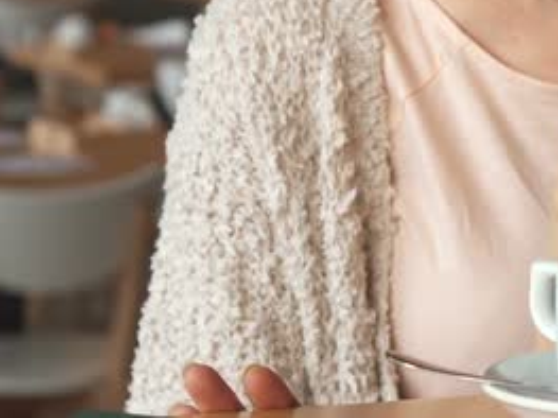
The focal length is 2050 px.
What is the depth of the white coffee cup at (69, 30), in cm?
606.2
